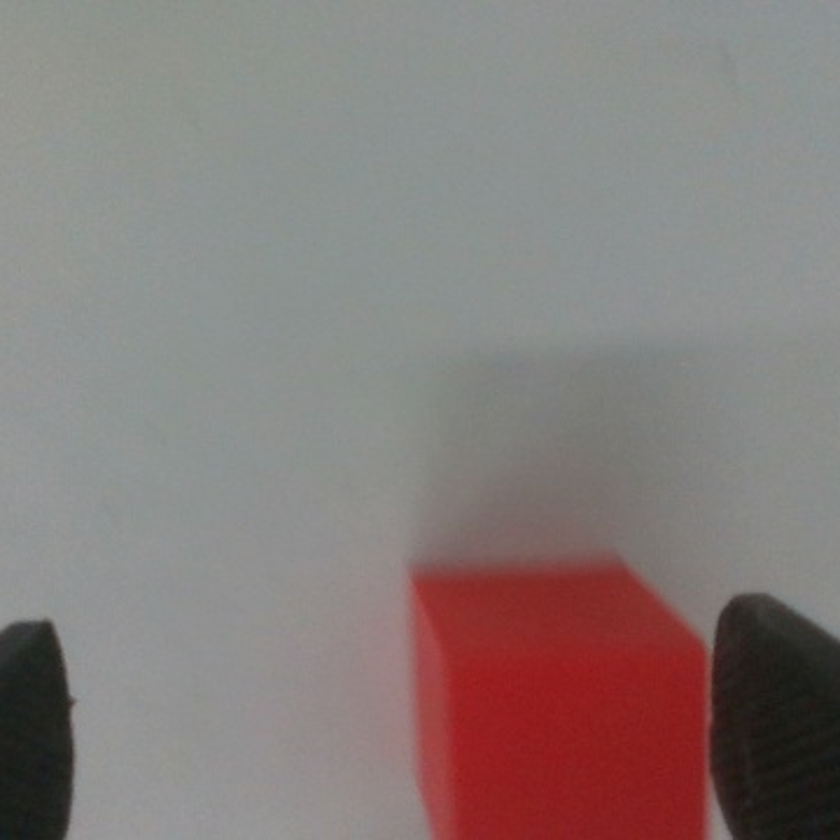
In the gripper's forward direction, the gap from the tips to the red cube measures 2.1 inches.
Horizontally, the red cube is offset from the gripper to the right.
